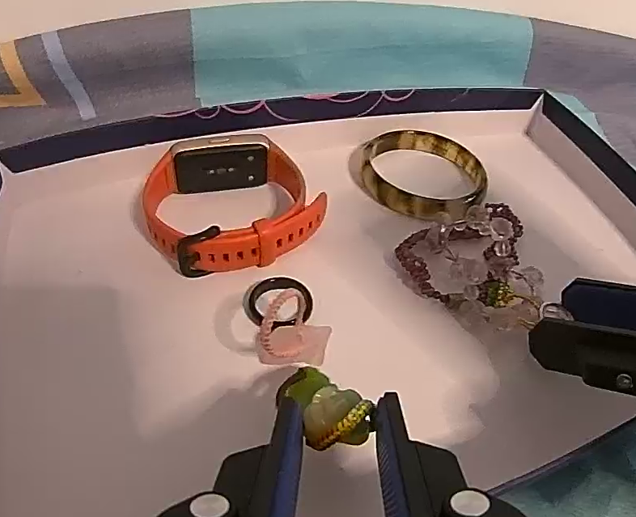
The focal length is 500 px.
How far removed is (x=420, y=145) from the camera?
251 mm

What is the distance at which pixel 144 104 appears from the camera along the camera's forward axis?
29.2cm

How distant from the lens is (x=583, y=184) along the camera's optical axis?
0.806 feet

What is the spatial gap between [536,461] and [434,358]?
5.0 centimetres

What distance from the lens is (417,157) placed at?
0.249 metres

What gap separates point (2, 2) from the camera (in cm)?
23.1

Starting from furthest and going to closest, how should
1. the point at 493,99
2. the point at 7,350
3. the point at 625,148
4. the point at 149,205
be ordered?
the point at 625,148 → the point at 493,99 → the point at 149,205 → the point at 7,350

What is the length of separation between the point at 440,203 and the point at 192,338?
4.60 inches

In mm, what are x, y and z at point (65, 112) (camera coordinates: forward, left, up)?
(279, 161, 95)

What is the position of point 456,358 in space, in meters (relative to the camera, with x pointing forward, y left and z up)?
(0.165, -0.048, -0.034)

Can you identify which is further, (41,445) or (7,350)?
(7,350)

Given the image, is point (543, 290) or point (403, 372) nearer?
point (403, 372)

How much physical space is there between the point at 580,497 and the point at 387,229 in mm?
130

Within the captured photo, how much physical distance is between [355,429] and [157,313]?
8.7 cm

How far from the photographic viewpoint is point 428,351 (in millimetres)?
166

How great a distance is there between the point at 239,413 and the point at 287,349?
2.5cm

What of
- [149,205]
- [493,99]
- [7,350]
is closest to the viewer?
[7,350]

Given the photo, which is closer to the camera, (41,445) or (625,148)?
(41,445)

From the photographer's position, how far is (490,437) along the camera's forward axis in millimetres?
144

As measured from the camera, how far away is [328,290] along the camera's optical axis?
0.181m

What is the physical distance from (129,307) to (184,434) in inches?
2.12

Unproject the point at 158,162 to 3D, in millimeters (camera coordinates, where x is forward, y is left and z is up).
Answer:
(198, 67, 41)

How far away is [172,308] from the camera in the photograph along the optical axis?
170 mm
